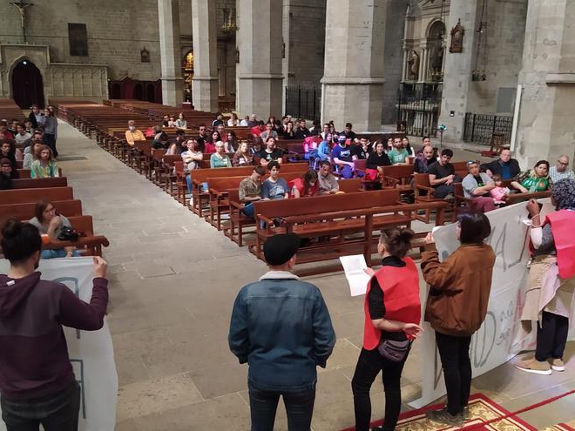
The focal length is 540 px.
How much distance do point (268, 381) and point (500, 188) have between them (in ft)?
23.7

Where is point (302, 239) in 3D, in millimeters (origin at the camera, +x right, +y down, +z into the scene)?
(228, 367, 8090)

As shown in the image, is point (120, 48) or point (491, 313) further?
point (120, 48)

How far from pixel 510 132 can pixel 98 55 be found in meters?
30.9

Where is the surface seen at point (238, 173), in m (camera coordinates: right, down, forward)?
(-1.01, -0.85, 10.93)

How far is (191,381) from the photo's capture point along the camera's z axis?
4.68 meters

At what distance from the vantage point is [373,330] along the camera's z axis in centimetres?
341

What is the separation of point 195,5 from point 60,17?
16.5 metres

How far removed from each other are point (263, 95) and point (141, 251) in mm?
14882

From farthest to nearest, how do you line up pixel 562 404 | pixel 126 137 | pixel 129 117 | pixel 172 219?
1. pixel 129 117
2. pixel 126 137
3. pixel 172 219
4. pixel 562 404

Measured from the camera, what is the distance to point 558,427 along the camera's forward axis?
405 centimetres

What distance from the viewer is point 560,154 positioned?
1128 centimetres

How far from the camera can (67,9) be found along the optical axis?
38481 millimetres

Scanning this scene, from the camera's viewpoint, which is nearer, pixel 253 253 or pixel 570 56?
pixel 253 253

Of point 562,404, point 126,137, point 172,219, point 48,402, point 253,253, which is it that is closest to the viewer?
point 48,402

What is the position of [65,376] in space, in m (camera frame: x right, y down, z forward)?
(-1.15, 0.84, 2.78)

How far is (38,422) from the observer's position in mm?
2807

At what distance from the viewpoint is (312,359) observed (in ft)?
9.39

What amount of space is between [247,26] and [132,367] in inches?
732

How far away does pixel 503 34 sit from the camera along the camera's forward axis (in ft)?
72.5

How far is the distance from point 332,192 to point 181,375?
5.08 meters

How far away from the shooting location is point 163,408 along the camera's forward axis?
4.29 m

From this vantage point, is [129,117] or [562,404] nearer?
[562,404]
